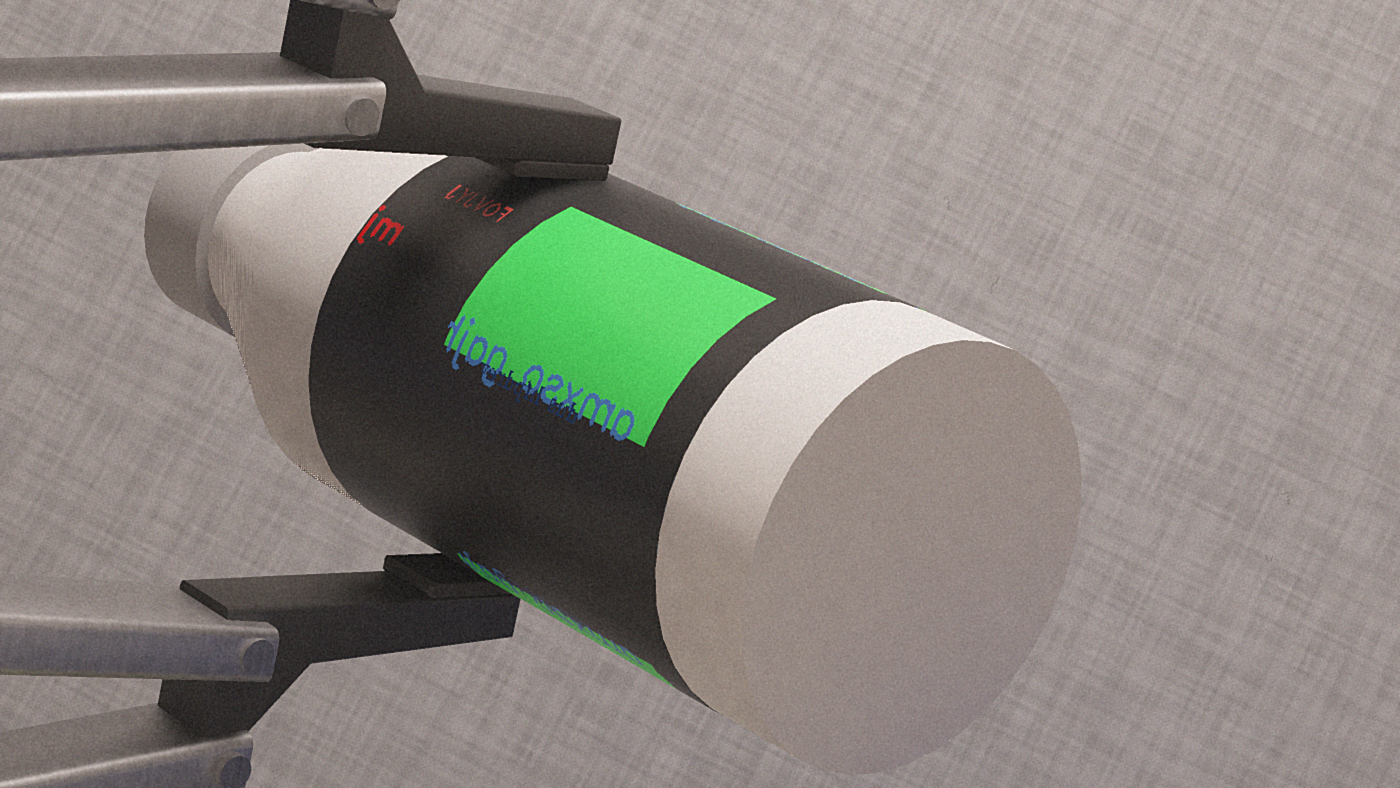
Prompt: Estimate the camera's range to the bottle located at column 647, row 429. Report lengths in centimetres. Round it. Digits only.
Response: 41

Prompt: depth of the point at column 246, row 748
Report lengths in centimetres. Round it. Digits only.
Response: 44

Prompt: I need to know which is nearer the camera, the point at column 1071, row 583 or the point at column 424, row 261.
Response: point at column 424, row 261

Prompt: Q: distance between the point at column 246, row 748 and the bottle located at column 647, row 429 (centimetres)? Round it. Digits only.
Response: 7

